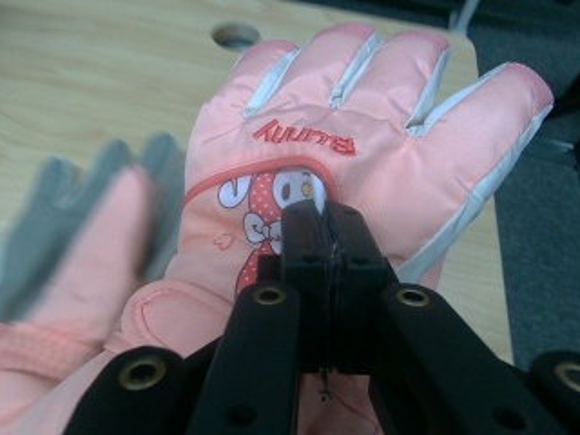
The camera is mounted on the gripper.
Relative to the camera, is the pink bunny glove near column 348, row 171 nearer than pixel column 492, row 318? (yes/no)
Yes.

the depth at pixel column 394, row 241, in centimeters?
12.3

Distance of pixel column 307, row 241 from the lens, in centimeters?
9.0

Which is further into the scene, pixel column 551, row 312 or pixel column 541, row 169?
pixel column 541, row 169

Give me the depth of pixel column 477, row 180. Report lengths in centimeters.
13.0

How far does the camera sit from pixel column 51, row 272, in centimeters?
21.4

